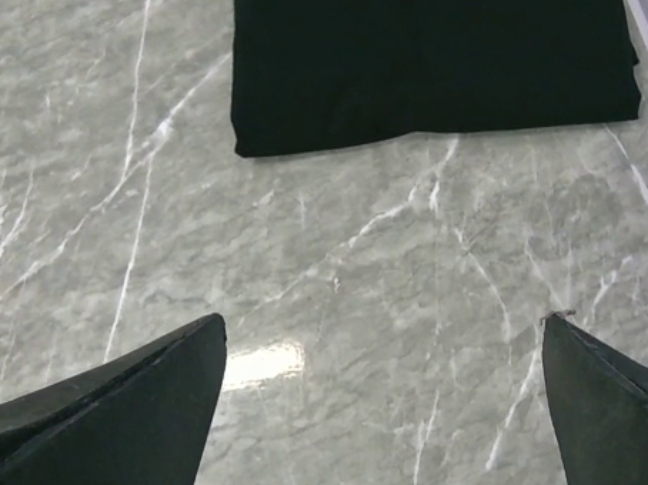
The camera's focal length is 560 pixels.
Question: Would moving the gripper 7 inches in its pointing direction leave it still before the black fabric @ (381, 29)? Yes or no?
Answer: Yes

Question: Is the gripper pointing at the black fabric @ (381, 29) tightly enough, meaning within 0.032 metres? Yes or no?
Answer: No

